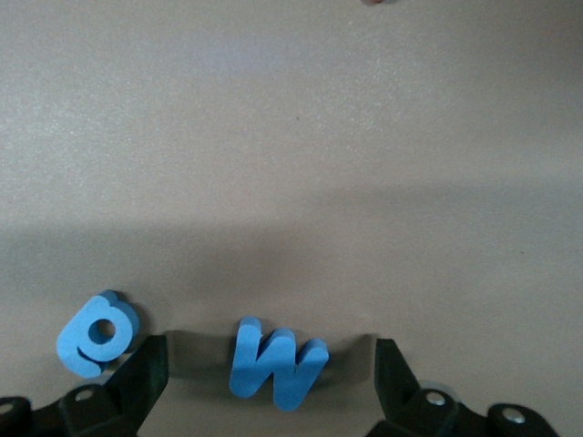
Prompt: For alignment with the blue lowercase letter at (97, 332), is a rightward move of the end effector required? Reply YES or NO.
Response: NO

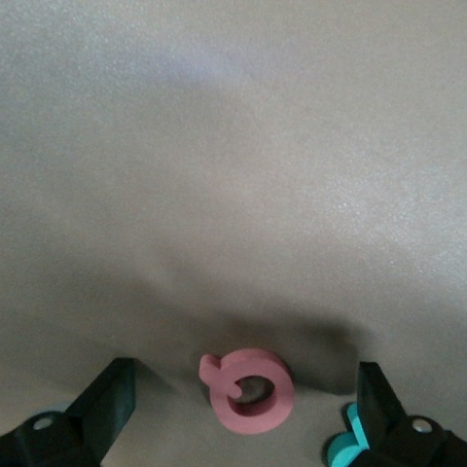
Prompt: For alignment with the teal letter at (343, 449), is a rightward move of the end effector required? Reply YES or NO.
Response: YES

